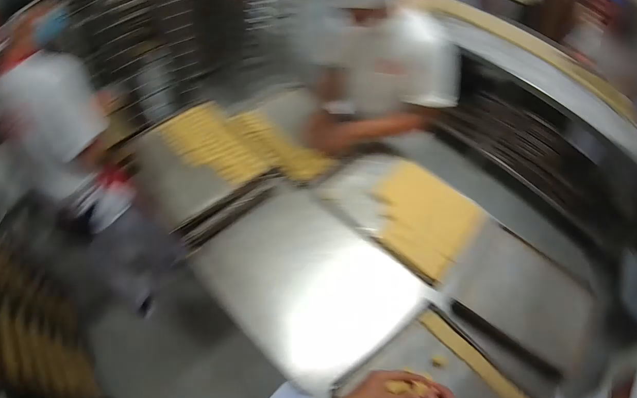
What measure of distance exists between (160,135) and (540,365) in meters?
1.28

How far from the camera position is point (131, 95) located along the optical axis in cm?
171.0

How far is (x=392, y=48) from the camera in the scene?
0.85 metres

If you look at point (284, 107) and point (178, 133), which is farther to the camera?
point (284, 107)

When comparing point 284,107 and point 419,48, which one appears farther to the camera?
point 284,107

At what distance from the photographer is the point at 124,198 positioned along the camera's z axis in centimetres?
95.7

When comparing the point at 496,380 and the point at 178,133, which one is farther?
the point at 178,133

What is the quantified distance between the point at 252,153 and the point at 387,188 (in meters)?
0.41

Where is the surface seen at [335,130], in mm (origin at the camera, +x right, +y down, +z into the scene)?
(53, -212, 966)

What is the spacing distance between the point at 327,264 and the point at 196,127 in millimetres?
593

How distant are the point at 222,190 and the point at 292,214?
0.20 m

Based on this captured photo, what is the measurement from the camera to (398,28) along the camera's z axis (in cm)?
80.7

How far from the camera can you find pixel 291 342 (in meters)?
0.66

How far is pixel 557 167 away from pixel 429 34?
4.790ft

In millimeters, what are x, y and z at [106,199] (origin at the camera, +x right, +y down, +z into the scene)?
(-711, 18, 895)

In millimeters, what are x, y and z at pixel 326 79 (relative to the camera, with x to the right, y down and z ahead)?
(31, -481, 1216)

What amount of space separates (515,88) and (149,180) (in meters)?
1.91

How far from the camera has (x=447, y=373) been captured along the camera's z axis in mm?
584

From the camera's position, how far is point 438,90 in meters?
0.88

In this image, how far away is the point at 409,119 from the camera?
40.38 inches

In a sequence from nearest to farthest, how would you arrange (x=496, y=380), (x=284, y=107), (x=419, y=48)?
(x=496, y=380)
(x=419, y=48)
(x=284, y=107)

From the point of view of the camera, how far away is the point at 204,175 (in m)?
0.82

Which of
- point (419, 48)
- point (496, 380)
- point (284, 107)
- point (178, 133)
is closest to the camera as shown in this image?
point (496, 380)
